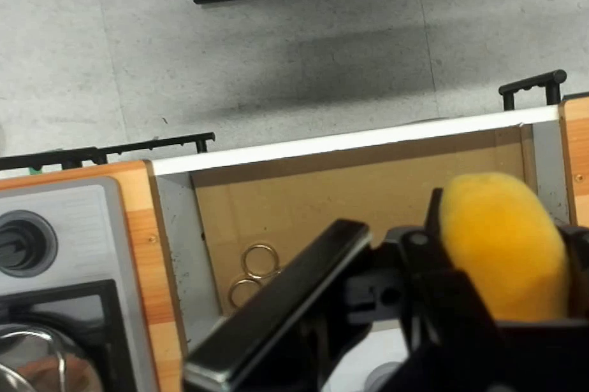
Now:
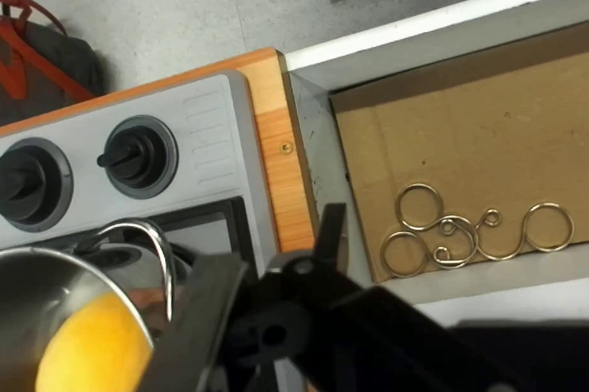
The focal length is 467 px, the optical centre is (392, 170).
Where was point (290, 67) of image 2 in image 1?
[156, 172]
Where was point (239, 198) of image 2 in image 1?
[111, 280]
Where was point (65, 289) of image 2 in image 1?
out of view
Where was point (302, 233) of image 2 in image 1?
[163, 302]
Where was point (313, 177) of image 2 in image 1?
[173, 256]
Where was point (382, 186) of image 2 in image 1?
[231, 244]
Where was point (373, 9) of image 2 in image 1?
[243, 21]
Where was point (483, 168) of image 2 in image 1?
[309, 235]
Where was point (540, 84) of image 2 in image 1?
[354, 179]
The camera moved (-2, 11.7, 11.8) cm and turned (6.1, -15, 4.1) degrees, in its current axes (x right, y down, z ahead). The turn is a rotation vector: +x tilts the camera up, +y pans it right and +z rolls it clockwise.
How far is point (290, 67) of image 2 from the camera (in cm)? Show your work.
Match in image 1: (156, 172)
Lens distortion: small
Without the rotation = (156, 172) rotated by (-6.1, 15, -4.1) degrees = (296, 231)
Shift in y = 231 - 67 = 164 px
Pixels from centre = 231 - 170 = 61 px
Depth = (focal length * move down - pixels from centre * move ahead) / shift = (467 * 11.7 - 61 * 11.8) / 164 = (5463.9 - 719.8) / 164 = 4744.1 / 164 = 28.9 cm
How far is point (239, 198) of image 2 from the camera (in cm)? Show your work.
Match in image 1: (111, 280)
Lens distortion: small
Without the rotation = (111, 280) rotated by (-6.1, 15, -4.1) degrees = (261, 333)
Shift in y = 333 - 198 = 135 px
Pixels from centre = 333 - 170 = 163 px
Depth = (focal length * move down - pixels from centre * move ahead) / shift = (467 * 11.7 - 163 * 11.8) / 135 = (5463.9 - 1923.4) / 135 = 3540.5 / 135 = 26.2 cm
